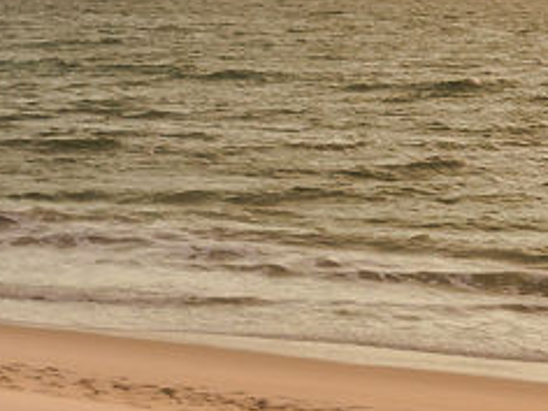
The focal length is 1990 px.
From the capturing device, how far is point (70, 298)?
11370 mm

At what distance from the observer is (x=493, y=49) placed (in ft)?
152

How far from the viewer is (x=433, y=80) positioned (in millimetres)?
33587

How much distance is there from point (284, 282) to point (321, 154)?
8025 mm

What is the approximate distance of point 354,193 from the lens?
55.3ft

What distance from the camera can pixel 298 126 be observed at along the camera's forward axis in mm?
23384

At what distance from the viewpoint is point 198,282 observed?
1209 centimetres

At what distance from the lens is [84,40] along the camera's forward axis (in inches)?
1781

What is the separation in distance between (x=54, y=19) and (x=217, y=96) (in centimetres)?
3308

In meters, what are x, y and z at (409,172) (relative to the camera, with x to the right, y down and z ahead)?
(1.12, -0.30, 18.77)

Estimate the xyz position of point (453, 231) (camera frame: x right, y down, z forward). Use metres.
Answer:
(1.19, 0.18, 14.80)

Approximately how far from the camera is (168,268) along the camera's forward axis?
1259cm

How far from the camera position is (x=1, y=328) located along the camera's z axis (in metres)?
10.1

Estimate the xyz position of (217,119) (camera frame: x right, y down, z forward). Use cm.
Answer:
(-77, -102, 2390)
